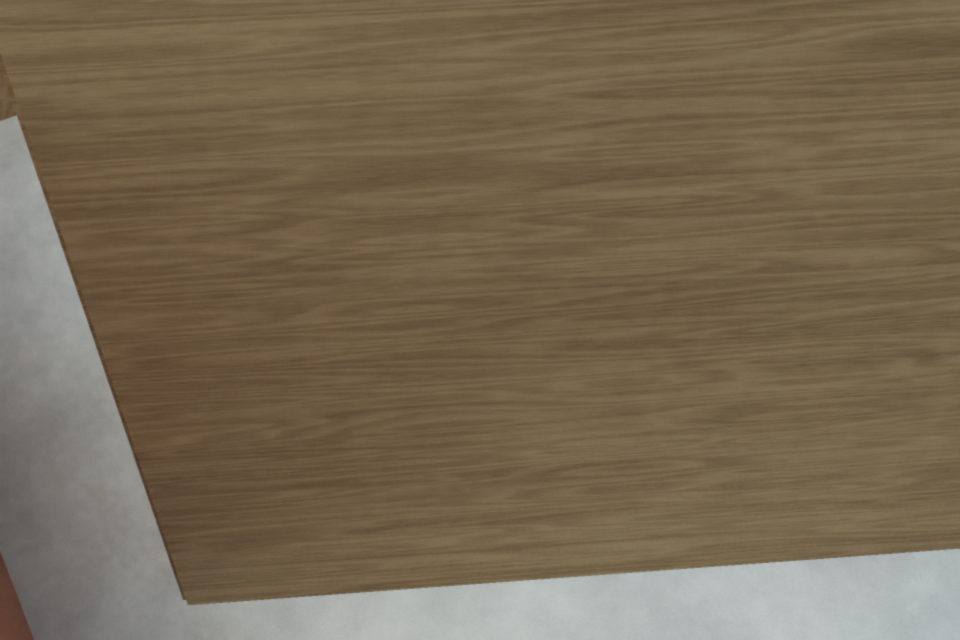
**The point at (950, 392) or the point at (126, 89): which one is farther away from the camera?
A. the point at (126, 89)
B. the point at (950, 392)**
B

**Which is farther out, the point at (431, 519) or the point at (27, 440)?
A. the point at (431, 519)
B. the point at (27, 440)**
B

**The point at (703, 600) is less than 30 centimeters from camera, true?
A. No
B. Yes**
A

**I'd like to know the distance between the point at (387, 183) and the point at (126, 89).
A. 10.4 centimeters
B. 5.6 centimeters**
A

**What's the depth of the point at (387, 183) in this frame?
A. 19.9 centimeters
B. 32.9 centimeters
C. 54.5 centimeters
D. 12.0 centimeters**
C

**At what distance from the camera does the point at (653, 55) appear?
A. 50.5 centimeters
B. 8.1 centimeters
C. 14.9 centimeters
D. 27.4 centimeters**
A

